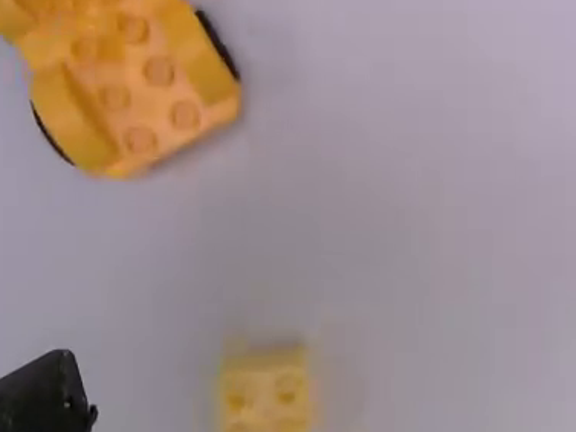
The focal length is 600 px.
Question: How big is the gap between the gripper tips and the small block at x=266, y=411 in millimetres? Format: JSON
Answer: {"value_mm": 117}

